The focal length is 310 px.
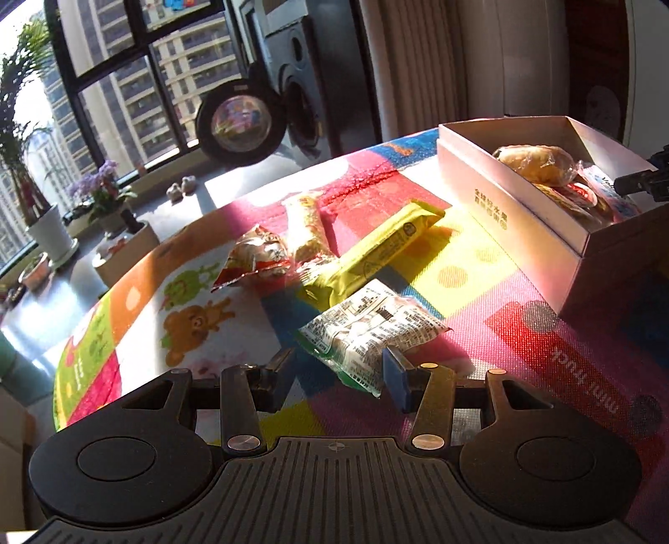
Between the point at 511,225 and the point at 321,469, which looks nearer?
the point at 321,469

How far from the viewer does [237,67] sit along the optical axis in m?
2.017

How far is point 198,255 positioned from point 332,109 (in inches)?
40.96

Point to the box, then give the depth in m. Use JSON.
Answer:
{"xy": [493, 196], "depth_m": 0.217}

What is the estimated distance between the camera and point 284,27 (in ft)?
3.411

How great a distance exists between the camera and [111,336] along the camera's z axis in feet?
1.015

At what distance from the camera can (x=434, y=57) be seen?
0.719m

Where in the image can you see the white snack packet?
(368, 330)

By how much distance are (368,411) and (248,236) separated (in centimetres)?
17.7

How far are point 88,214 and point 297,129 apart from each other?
178.9 centimetres

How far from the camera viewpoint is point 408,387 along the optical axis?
0.093m

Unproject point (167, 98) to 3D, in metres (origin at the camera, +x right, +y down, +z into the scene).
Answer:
(-1.292, -1.365, 1.846)

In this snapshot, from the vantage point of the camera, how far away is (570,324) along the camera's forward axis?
16.7 centimetres

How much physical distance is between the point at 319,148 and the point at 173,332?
130.2cm

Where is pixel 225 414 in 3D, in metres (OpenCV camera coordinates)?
(-0.028, 0.035, 0.071)

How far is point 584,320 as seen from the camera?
165 millimetres

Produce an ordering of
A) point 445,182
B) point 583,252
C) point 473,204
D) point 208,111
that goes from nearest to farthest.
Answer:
point 583,252 → point 473,204 → point 445,182 → point 208,111

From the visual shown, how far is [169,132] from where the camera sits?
6.745 ft

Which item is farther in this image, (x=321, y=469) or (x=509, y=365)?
(x=509, y=365)
